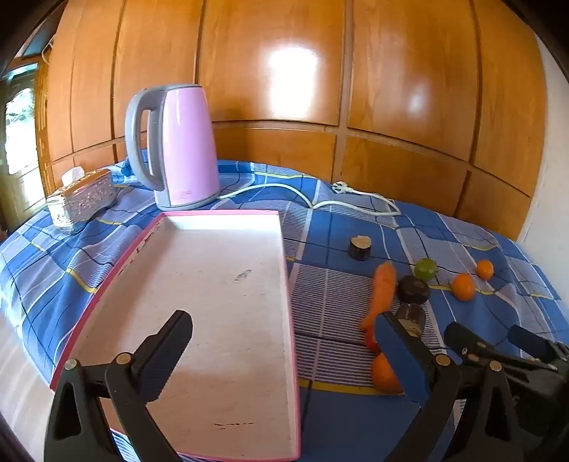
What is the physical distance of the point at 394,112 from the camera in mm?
403

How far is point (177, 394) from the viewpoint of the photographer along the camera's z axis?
12.2 centimetres

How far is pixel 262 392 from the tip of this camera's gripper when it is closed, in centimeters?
7.2

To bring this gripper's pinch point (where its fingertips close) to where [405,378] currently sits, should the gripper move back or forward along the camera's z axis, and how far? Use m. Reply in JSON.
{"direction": "back", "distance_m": 0.066}

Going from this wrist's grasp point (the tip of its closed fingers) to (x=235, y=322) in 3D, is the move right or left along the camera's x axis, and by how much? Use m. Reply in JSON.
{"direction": "left", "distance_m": 0.043}

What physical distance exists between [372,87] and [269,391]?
23.16 inches

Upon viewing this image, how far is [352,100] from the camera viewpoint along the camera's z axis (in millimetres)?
412

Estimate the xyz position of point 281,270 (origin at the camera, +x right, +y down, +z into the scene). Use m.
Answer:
(-0.002, 0.024, 0.221)

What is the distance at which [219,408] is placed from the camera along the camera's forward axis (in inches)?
4.67

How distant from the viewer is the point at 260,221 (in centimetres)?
31.6

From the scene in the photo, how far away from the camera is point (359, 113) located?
42.7cm

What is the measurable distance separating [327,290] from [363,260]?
8.9cm

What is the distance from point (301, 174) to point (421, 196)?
337mm

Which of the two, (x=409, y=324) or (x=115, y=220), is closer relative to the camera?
(x=409, y=324)

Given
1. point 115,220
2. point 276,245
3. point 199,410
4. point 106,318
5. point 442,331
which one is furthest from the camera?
point 115,220

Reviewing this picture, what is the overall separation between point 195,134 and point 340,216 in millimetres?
301

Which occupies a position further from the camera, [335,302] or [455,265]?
[455,265]

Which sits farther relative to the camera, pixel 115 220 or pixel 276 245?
pixel 115 220

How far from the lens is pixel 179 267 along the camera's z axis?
245mm

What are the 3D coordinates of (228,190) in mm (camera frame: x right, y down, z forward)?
(-121, -126, 466)

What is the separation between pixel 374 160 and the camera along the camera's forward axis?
48.1 cm

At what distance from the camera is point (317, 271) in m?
0.264

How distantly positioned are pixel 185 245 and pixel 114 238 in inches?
6.22

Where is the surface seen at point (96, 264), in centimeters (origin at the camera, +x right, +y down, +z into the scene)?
(-27.4, 2.5, 23.5)

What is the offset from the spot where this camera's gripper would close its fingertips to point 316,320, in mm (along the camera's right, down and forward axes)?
(33, 35, 68)

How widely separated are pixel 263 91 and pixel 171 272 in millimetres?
467

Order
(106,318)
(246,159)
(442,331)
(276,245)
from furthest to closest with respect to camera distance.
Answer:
1. (246,159)
2. (276,245)
3. (442,331)
4. (106,318)
